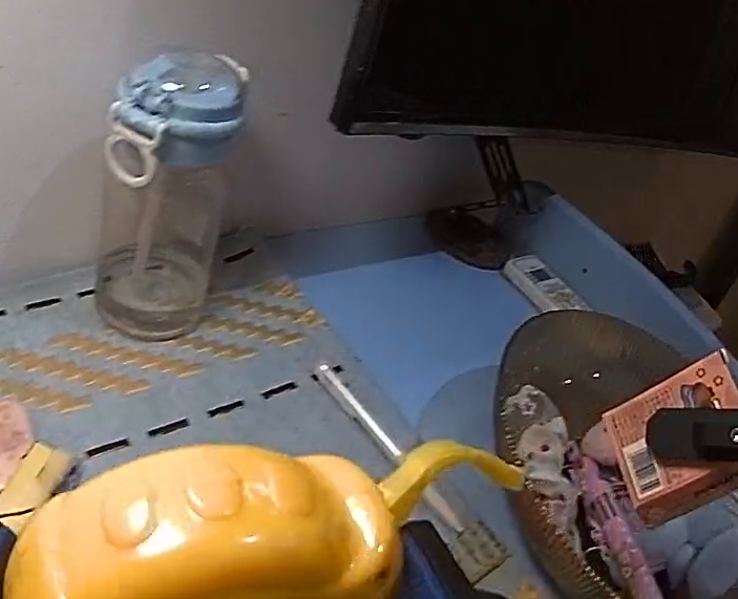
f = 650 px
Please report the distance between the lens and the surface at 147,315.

39.4 cm.

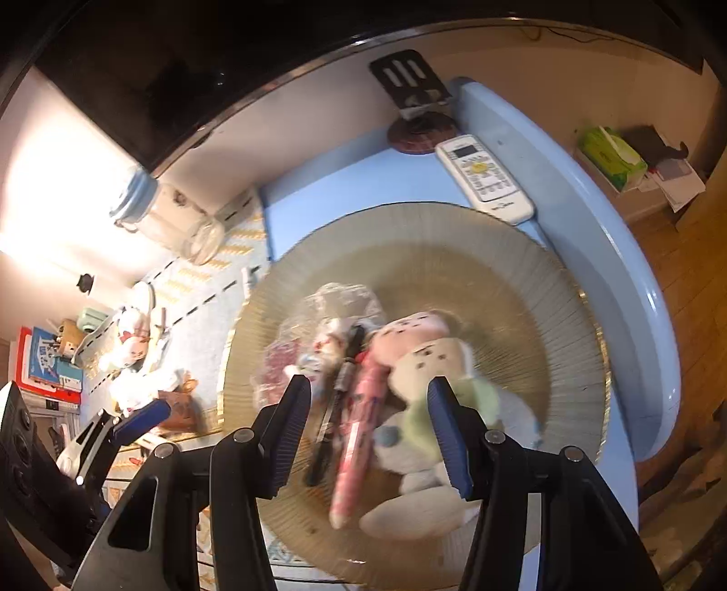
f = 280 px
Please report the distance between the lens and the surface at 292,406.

9.5 cm.

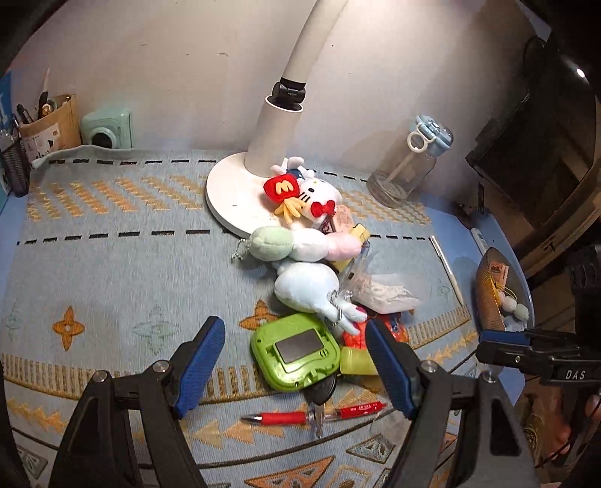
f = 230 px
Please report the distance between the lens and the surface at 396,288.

25.9 cm.

